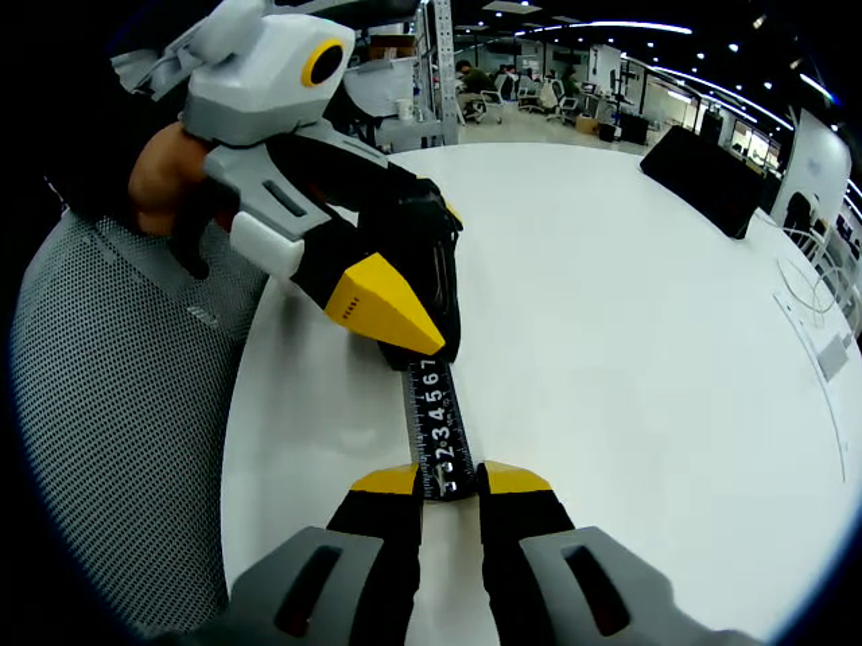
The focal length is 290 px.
Measured from the camera, the tape measure near (438, 438) is 12 centimeters away.
